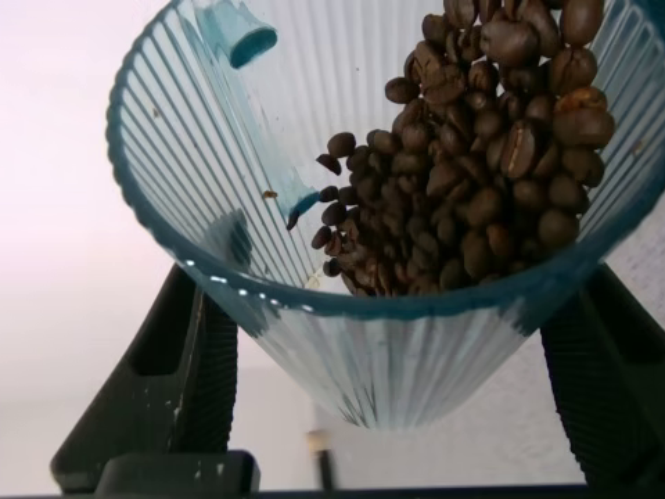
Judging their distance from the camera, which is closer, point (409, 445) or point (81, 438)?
point (81, 438)

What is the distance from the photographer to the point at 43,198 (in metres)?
0.599

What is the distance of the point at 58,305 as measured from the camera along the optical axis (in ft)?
2.540

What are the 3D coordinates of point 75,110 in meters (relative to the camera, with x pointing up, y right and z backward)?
(0.158, -0.291, -0.510)

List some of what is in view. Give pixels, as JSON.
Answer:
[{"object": "cup", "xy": [388, 352]}]

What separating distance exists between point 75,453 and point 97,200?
2.047 ft

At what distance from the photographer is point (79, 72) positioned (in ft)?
1.569

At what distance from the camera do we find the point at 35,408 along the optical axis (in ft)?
3.355

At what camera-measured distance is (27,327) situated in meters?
0.809

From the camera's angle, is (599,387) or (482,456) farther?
(482,456)

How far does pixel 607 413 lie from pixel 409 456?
611mm

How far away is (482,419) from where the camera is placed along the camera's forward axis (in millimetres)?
427

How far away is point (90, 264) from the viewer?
0.712 metres

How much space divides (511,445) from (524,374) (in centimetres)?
7.2

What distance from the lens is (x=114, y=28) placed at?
0.450 m

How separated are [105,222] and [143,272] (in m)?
0.124

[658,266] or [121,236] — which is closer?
[658,266]

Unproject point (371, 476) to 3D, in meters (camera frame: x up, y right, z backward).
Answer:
(-0.423, 0.074, -0.833)
